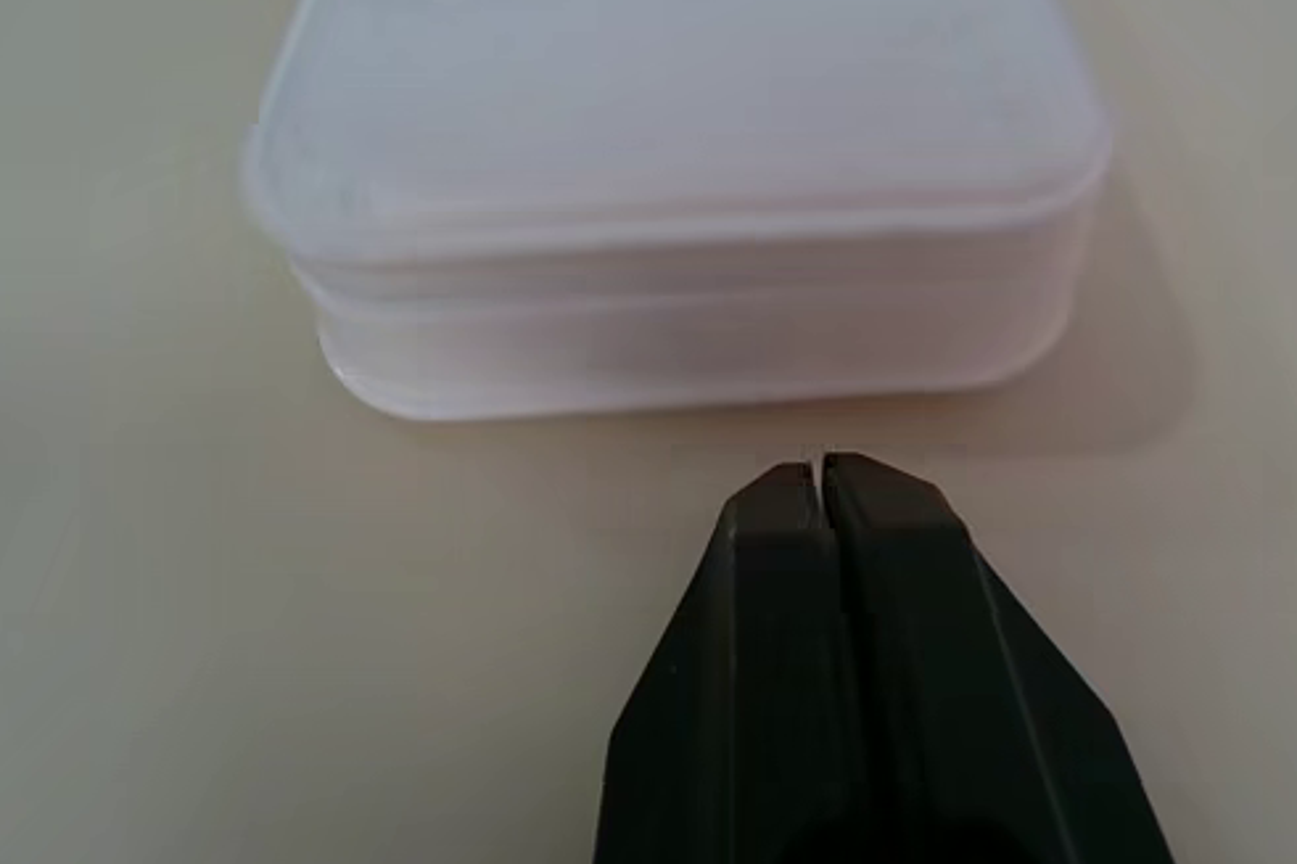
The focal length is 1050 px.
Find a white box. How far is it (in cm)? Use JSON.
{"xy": [775, 191], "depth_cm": 8.8}
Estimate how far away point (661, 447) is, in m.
0.109
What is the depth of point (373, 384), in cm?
10.4
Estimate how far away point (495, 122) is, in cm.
9.4
